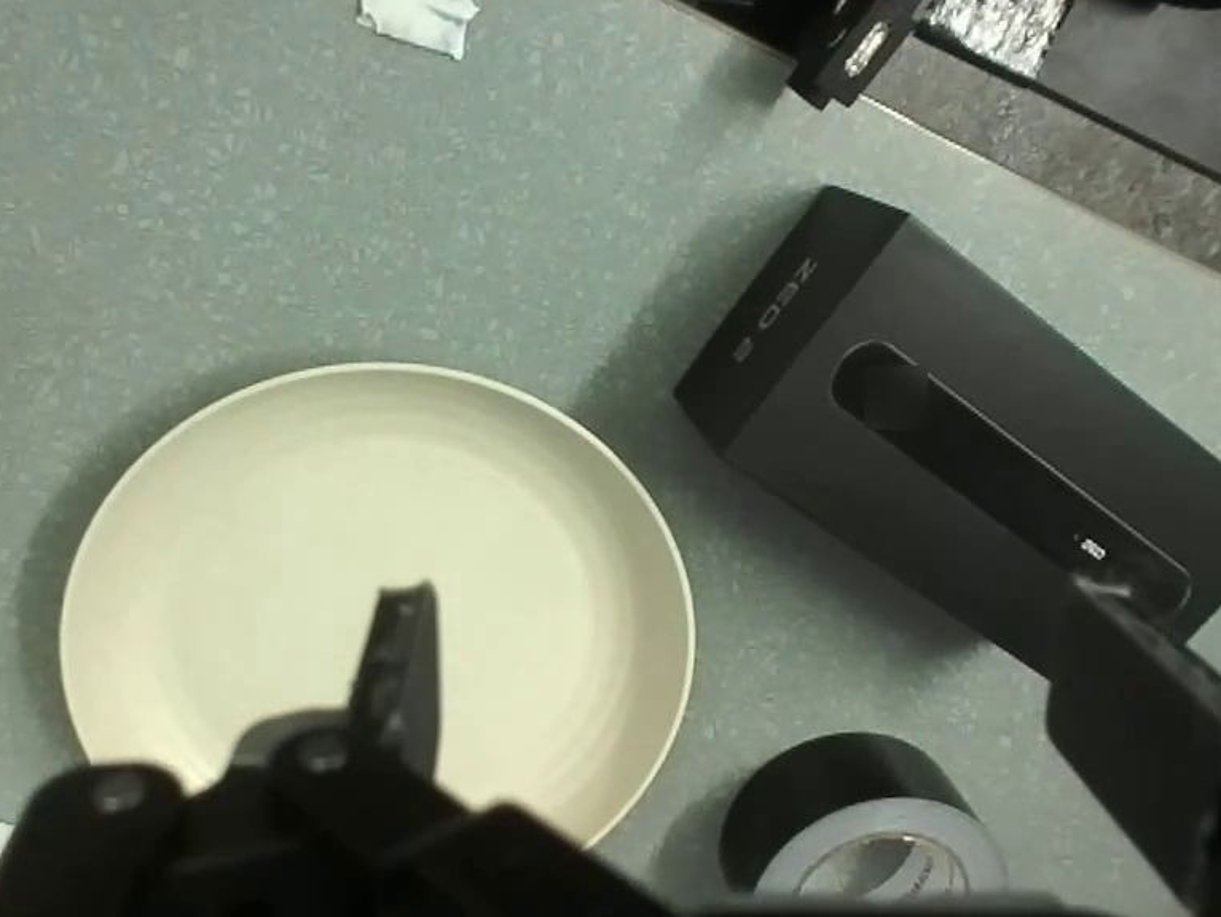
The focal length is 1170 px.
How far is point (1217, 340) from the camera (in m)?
0.48
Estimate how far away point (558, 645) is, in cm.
51.0
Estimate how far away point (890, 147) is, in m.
0.44
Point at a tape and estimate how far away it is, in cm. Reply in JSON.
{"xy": [829, 794], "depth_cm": 50.4}
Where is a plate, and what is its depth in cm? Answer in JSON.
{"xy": [287, 547], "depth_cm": 48.3}
